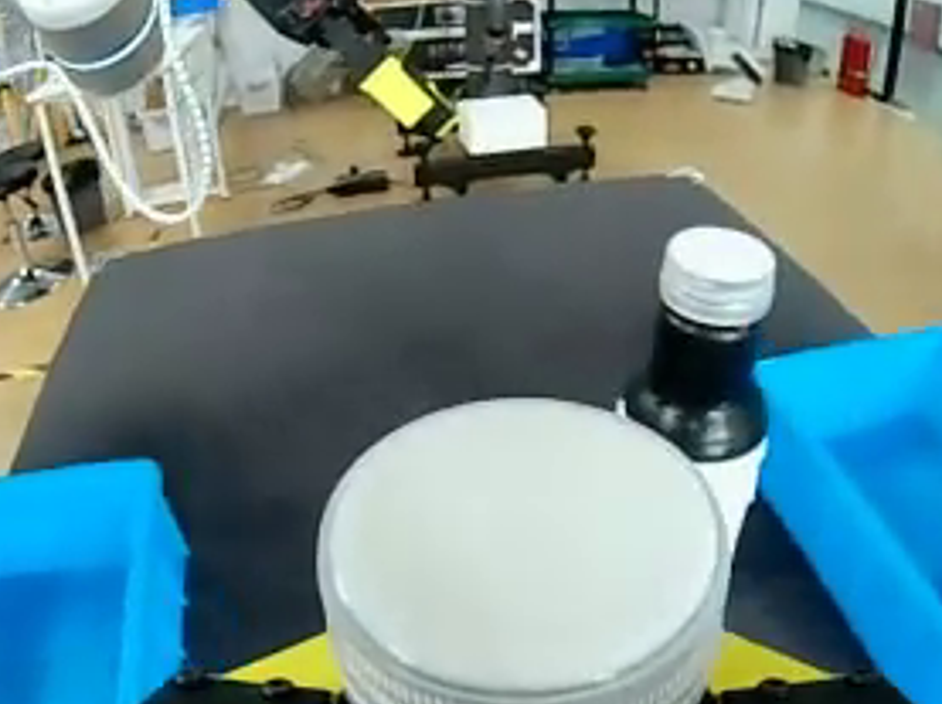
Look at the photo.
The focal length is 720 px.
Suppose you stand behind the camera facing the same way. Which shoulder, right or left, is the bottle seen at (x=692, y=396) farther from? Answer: left
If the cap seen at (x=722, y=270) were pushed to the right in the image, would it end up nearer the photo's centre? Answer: no
